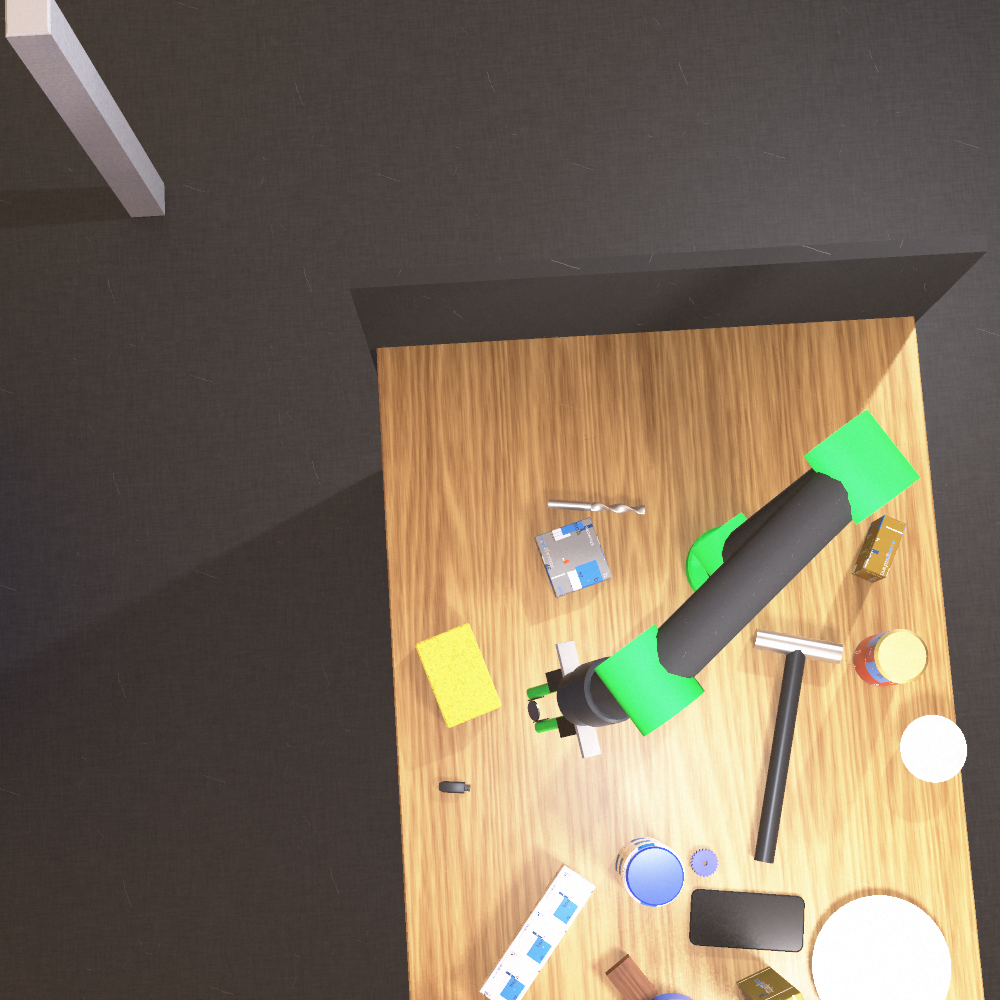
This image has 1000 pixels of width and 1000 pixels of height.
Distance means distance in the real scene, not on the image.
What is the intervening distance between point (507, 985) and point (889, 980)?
476mm

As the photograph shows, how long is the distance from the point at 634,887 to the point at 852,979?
13.35 inches

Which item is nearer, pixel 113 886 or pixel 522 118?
pixel 113 886

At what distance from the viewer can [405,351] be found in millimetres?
2104

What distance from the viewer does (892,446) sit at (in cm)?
158.3

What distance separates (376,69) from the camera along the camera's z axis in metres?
3.134

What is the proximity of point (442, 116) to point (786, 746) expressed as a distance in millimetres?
1610

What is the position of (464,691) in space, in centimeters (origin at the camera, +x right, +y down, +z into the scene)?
(-4.5, 24.0, 200.1)

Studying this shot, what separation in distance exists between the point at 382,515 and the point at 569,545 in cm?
101.5

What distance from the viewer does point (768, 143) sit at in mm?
3114

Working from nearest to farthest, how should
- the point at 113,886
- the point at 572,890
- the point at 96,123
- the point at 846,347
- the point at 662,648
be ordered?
the point at 662,648 → the point at 572,890 → the point at 846,347 → the point at 96,123 → the point at 113,886

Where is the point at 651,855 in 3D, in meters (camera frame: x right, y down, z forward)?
(0.177, 0.416, 1.865)

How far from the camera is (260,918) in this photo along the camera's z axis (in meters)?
2.893

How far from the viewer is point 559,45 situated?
314.3cm

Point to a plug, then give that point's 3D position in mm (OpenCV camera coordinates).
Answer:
(453, 787), at (-59, 363, 2012)

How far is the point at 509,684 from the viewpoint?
80.30 inches

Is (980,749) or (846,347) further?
(980,749)

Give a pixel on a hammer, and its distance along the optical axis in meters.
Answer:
(785, 724), 2.008 meters

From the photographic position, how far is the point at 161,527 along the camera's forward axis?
299.9 cm
